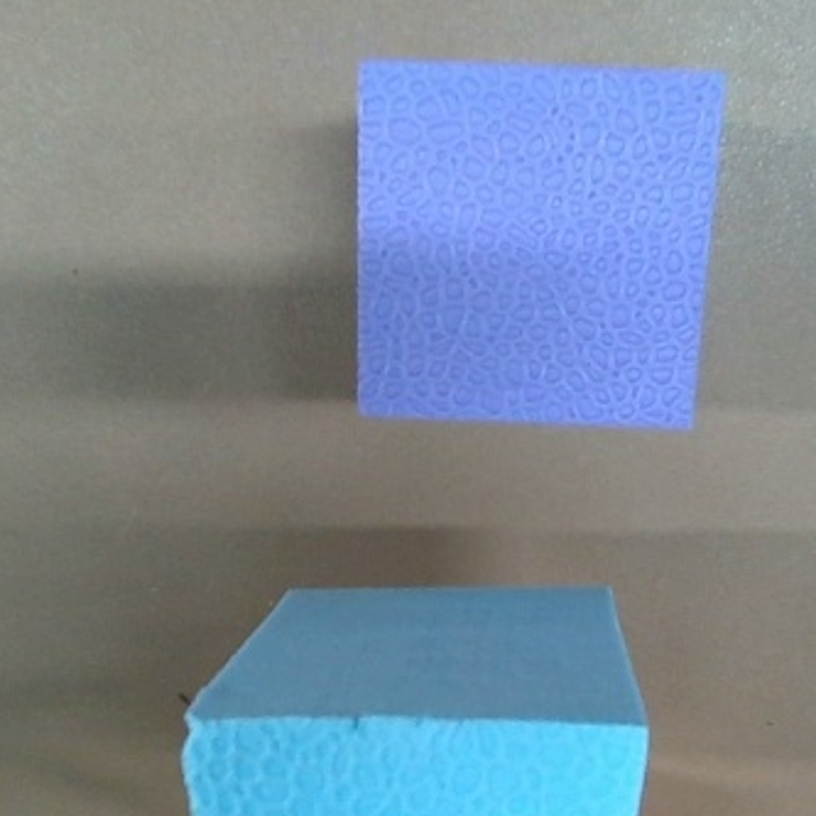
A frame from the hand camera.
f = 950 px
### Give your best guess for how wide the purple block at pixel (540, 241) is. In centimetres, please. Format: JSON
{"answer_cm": 5.6}

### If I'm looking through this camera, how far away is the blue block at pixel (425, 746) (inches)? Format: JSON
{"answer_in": 4.7}

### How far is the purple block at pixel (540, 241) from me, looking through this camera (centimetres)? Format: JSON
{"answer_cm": 15.1}

